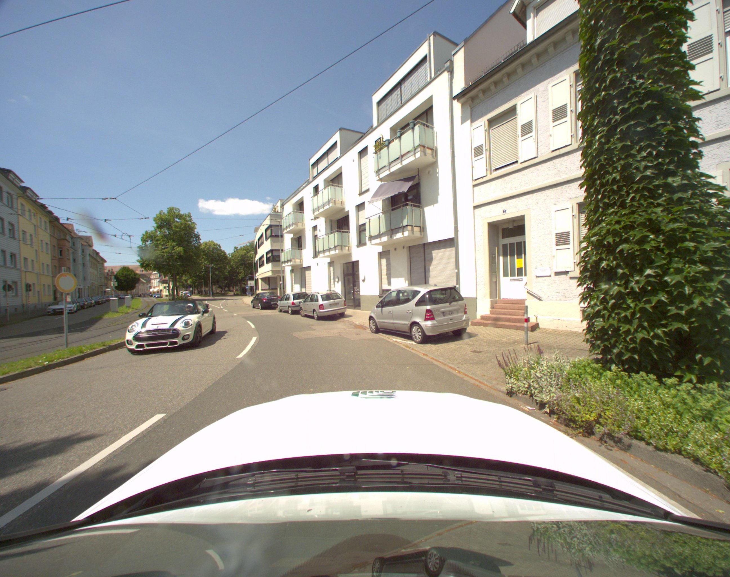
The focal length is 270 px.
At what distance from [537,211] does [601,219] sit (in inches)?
239

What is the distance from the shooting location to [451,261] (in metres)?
11.3

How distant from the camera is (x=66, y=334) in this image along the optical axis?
1279 centimetres

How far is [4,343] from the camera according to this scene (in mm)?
11000

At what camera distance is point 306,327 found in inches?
452

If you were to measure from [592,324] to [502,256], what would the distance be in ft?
24.5

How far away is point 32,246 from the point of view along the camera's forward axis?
3458 centimetres

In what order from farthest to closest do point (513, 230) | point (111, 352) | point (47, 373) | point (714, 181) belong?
1. point (513, 230)
2. point (111, 352)
3. point (47, 373)
4. point (714, 181)

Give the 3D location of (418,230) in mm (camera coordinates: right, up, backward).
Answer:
(2164, 2491, -12228)

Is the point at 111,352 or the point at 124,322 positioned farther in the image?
the point at 124,322

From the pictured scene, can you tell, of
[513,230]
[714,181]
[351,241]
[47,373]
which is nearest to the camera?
[714,181]

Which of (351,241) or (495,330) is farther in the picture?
(351,241)

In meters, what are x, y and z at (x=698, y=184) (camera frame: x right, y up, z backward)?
(3.57, 1.10, -2.97)

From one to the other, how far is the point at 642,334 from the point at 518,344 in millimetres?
3905

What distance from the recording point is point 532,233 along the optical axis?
28.2ft

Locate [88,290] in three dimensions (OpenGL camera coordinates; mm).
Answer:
(-73762, -798, -71494)

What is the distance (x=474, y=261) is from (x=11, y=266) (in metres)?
44.5

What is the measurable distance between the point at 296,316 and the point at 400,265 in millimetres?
7218

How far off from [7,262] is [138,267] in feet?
73.6

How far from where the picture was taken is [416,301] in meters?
7.63

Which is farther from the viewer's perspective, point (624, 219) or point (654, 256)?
point (624, 219)

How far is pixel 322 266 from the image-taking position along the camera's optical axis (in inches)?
837

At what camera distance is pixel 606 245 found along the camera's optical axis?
3112mm
